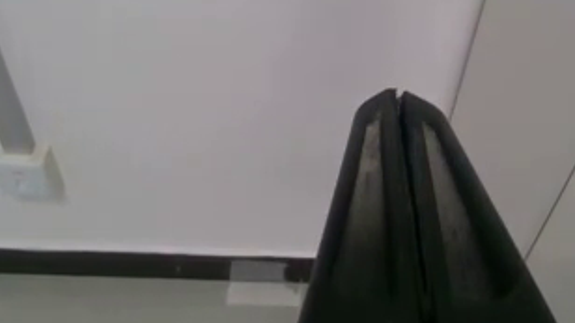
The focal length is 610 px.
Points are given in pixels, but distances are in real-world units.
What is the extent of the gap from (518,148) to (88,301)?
2.546 ft

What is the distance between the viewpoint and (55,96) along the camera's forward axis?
778mm

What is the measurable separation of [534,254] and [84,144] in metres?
0.594

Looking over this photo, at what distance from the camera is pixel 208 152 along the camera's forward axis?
84.4 centimetres

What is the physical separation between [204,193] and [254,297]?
238 mm

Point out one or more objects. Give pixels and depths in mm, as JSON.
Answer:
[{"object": "wall", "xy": [221, 17], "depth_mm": 678}]

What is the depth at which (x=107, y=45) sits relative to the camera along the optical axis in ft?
2.346

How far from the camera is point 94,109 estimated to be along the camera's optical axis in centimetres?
79.2

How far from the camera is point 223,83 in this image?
29.48 inches

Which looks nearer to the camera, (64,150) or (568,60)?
(568,60)

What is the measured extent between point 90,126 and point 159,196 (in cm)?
15.7

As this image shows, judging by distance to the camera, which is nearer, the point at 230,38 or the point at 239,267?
the point at 230,38

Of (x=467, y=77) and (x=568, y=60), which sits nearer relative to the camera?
(x=568, y=60)

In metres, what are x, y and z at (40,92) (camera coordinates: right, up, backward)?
(-0.298, 0.086, -0.774)

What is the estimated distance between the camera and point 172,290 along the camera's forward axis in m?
1.058

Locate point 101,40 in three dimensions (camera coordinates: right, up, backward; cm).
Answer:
(-20.8, 13.8, -70.9)

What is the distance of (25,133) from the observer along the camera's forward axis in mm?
822

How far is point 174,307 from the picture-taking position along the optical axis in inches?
40.97
